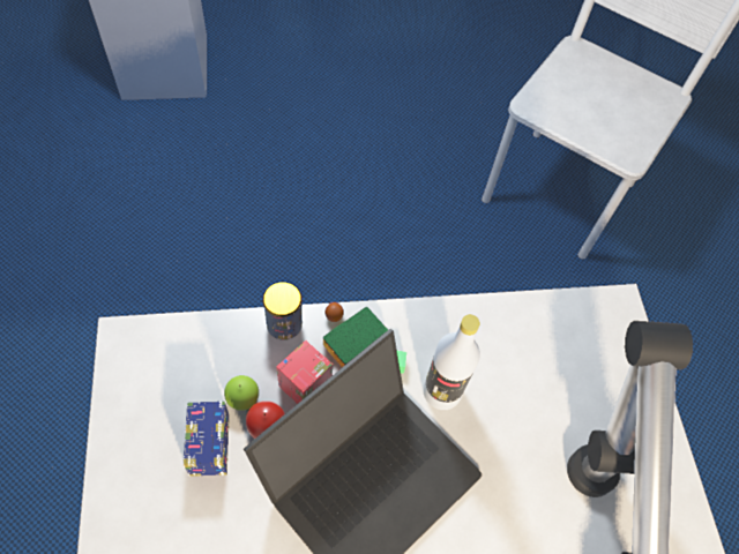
Tell me the distance from the viewpoint to the box @ (303, 372). Round it. Tell me briefly.
About 1.3 meters.

Of the point at (700, 442) and the sponge @ (353, 336), which is a longer way from the camera? Tell me briefly.
The point at (700, 442) is more distant.

What distance is the laptop @ (360, 462) from the camera at? Round it. Tell me briefly.
That's 1.3 meters.

Compute the norm of the vector from the point at (351, 523) to the box @ (303, 372). Round it. Tell me briefly.
They're about 0.3 meters apart.

What is the depth value of the point at (24, 159)? Round it. Tell me briefly.
Estimated at 2.5 meters.

The point at (351, 523) is how far from the camera? Round it. Tell me briefly.
Looks like 1.3 meters.

Nearer to camera: the point at (4, 181), or the point at (452, 484)? Tell me briefly.
The point at (452, 484) is the nearer one.

